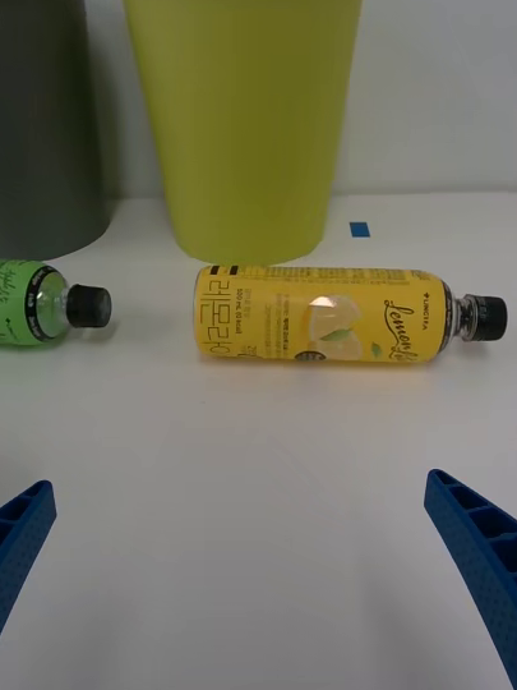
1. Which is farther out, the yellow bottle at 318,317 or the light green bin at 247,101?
The light green bin
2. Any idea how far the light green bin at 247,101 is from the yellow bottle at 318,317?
18.2cm
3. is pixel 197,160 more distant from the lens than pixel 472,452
Yes
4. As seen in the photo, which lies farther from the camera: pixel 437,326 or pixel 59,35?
Pixel 59,35
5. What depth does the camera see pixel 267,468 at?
28.8cm
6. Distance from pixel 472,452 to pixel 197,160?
30.5cm
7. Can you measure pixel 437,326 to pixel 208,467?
16.8cm
